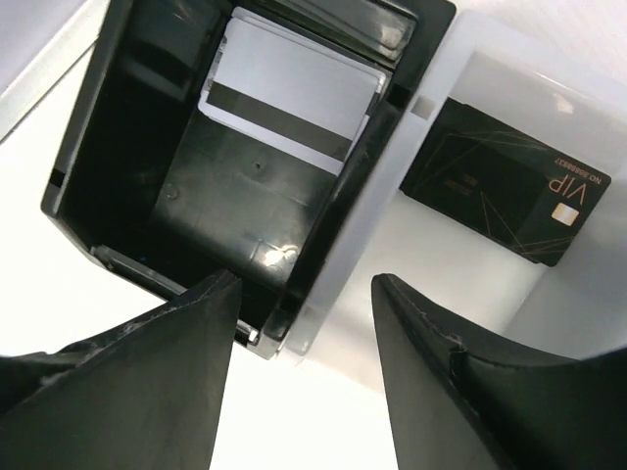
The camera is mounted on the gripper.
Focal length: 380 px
the black card horizontal side vs hand: Right.
the black card depth (from camera): 202 millimetres.
